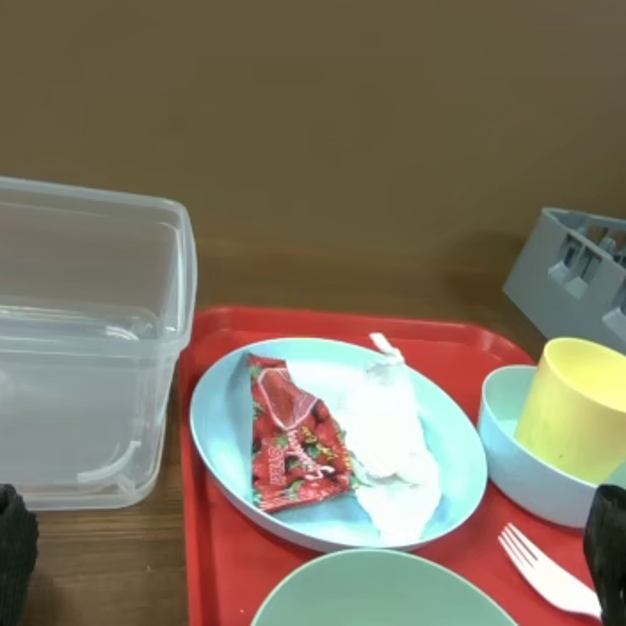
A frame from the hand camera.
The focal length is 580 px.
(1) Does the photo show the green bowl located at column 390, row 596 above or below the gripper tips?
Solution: below
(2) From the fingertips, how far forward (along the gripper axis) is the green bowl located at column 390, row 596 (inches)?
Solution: 4.0 inches
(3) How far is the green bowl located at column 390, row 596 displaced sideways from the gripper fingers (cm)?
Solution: 3.6 centimeters to the right
